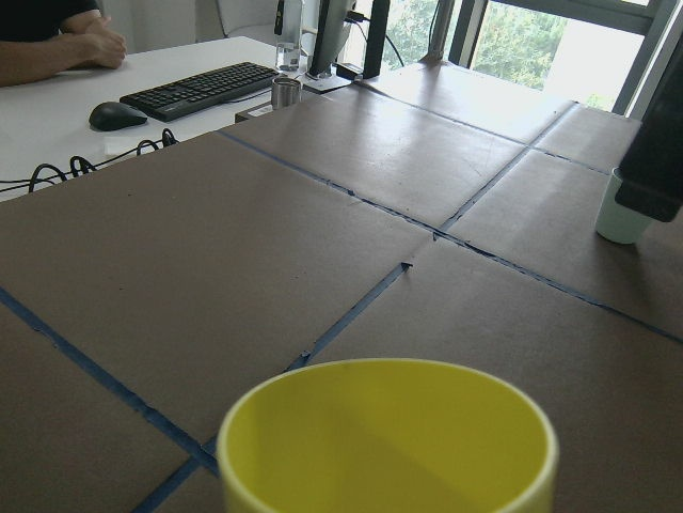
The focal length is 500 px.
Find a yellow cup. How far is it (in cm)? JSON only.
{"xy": [385, 435], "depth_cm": 13.9}
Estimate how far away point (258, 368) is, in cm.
41.7
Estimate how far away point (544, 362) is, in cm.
46.3
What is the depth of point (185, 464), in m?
0.341
